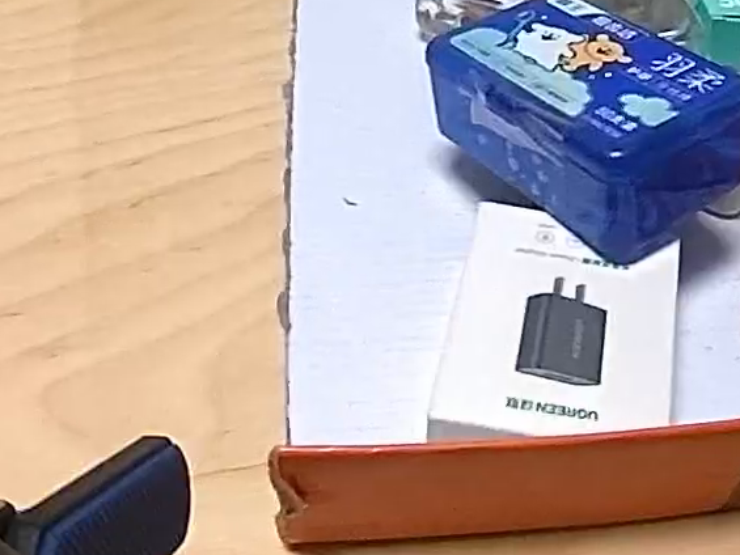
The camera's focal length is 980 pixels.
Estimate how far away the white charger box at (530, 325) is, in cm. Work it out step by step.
Real size: about 5.8 cm
Opposite edges: (450, 319), (675, 336)
Size in pixels = sqrt((675 - 450)^2 + (336 - 319)^2) = 226 px
Depth = focal length * real size / size in pixels = 980 * 5.8 / 226 = 25.2 cm
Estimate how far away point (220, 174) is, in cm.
31.7
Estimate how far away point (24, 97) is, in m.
0.34
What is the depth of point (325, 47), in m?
0.37
